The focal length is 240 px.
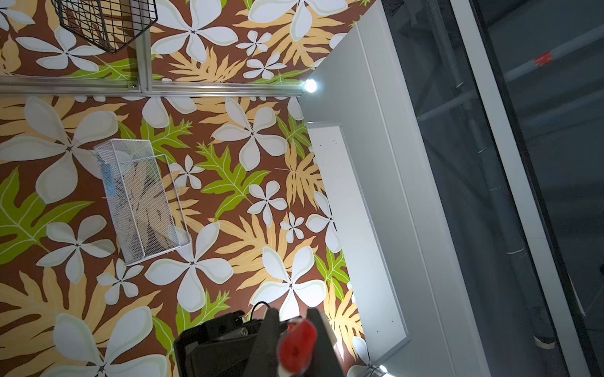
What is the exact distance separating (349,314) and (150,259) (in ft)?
2.195

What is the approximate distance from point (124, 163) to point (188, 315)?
1.387 feet

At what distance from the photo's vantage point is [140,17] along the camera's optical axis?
18.29 inches

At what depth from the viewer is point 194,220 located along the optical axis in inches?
27.57

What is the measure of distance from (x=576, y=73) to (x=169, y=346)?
2.182m

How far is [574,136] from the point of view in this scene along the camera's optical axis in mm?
1426

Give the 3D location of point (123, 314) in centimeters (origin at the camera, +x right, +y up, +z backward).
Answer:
(-43.7, -28.7, -57.8)

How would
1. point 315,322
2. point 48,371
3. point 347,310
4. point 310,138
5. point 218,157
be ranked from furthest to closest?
point 310,138 > point 347,310 > point 218,157 > point 48,371 > point 315,322

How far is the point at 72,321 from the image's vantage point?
533 millimetres

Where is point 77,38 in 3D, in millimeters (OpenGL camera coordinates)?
(-491, 307, -505)

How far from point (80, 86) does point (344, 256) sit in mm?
956

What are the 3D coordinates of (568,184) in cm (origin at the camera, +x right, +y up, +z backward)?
(152.5, 2.6, -147.5)

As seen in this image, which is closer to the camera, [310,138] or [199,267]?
[199,267]

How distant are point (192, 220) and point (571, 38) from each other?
2.065 meters

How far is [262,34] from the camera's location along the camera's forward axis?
64.9 cm

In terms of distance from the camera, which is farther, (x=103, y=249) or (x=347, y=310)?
(x=347, y=310)

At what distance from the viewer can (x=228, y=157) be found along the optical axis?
2.608ft

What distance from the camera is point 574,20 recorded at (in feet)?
4.432

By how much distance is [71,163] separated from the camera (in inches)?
23.29

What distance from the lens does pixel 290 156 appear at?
2.995 ft

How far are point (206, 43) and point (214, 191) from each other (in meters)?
0.384

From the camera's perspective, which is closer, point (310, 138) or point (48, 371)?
point (48, 371)

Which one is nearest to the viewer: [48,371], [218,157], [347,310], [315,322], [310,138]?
[315,322]
